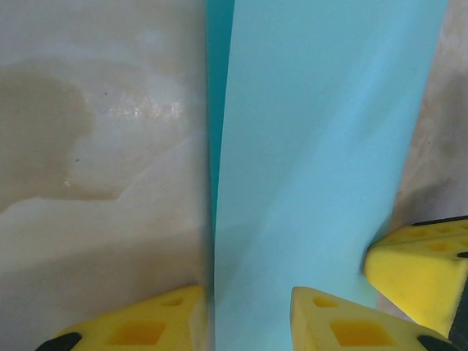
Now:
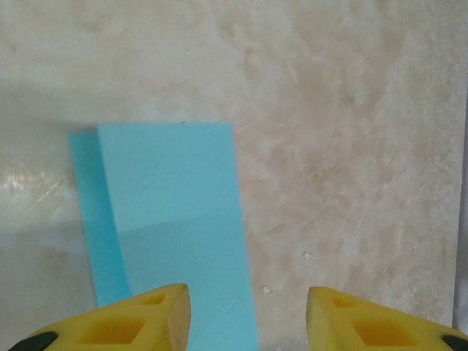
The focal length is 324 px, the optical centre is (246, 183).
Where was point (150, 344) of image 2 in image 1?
on the gripper
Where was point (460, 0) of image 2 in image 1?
out of view
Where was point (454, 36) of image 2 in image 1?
out of view
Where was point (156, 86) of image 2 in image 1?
out of view
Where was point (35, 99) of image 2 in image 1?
out of view
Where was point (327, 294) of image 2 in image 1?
on the gripper
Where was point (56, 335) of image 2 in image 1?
on the gripper
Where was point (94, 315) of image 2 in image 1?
on the gripper
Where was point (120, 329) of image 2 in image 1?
on the gripper
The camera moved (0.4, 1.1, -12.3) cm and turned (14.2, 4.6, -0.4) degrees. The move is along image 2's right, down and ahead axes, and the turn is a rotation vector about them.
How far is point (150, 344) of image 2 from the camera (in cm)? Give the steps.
In image 1: it moves with the camera, so can't triangulate
Estimated depth ~ 6.2 cm
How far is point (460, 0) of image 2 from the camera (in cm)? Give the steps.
In image 1: out of view, so can't triangulate
Estimated depth ~ 51.5 cm
